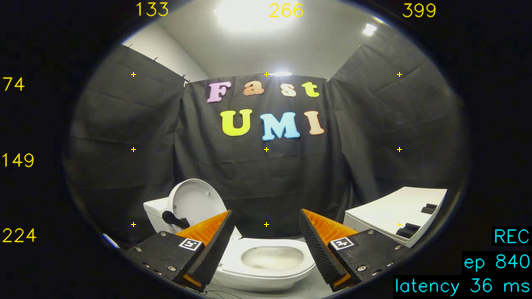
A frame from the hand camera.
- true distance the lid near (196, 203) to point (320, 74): 350.9 cm
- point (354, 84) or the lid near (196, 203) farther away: Point (354, 84)
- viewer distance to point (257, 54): 213.1 cm
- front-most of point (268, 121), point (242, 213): Point (242, 213)
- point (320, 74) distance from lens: 253.0 cm
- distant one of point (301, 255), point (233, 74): Point (233, 74)
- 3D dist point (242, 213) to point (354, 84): 182.7 cm
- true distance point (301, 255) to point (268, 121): 120.7 cm
